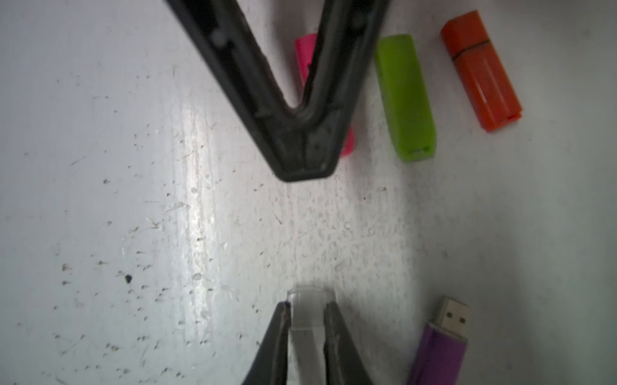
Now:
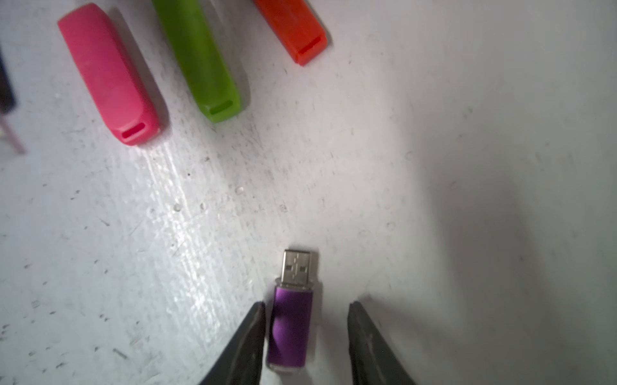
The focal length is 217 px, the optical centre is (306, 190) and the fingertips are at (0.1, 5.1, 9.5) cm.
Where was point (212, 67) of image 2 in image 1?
[421, 113]
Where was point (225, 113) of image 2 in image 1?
[418, 155]
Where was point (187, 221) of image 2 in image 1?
[353, 241]
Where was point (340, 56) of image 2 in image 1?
[522, 132]
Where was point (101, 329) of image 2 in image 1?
[250, 318]
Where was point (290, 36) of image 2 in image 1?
[493, 106]
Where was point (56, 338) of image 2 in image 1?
[207, 314]
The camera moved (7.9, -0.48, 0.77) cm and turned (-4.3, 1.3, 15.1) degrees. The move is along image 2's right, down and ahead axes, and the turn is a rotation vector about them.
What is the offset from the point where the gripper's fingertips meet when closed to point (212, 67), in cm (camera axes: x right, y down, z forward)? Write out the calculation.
Match in image 1: (421, 113)
Lens distortion: small
Without the rotation = (421, 113) rotated by (4.3, -1.3, -15.1) degrees = (392, 68)
Disparity in x = 392 - 212 = 180 px
Pixels from centre = 392 - 306 = 86 px
Depth = (focal length × move right - pixels from centre × move ahead) / disparity = (217 × 7.9 - 86 × 0.77) / 180 = (1714.3 - 66.22) / 180 = 1648.08 / 180 = 9.2 cm
Right of the camera ≈ -3.9 cm
Down from the camera ≈ -4.8 cm
From the fingertips = (right, down, depth) - fingertips = (-3.9, -4.8, 9.2) - (0.1, 5.1, 9.5) = (-4.0, -9.9, -0.3) cm
Between the fingers? no
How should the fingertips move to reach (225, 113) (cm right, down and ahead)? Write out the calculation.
Match in image 1: (418, 155)
Lens distortion: small
Without the rotation = (418, 155) rotated by (4.3, -1.3, -15.1) degrees = (399, 111)
Disparity in x = 399 - 225 = 174 px
Pixels from centre = 399 - 306 = 93 px
Depth = (focal length × move right - pixels from centre × move ahead) / disparity = (217 × 7.9 - 93 × 0.77) / 174 = (1714.3 - 71.61) / 174 = 1642.69 / 174 = 9.4 cm
Right of the camera ≈ -3.5 cm
Down from the camera ≈ -3.1 cm
From the fingertips = (right, down, depth) - fingertips = (-3.5, -3.1, 9.4) - (0.1, 5.1, 9.5) = (-3.6, -8.2, -0.1) cm
Between the fingers? no
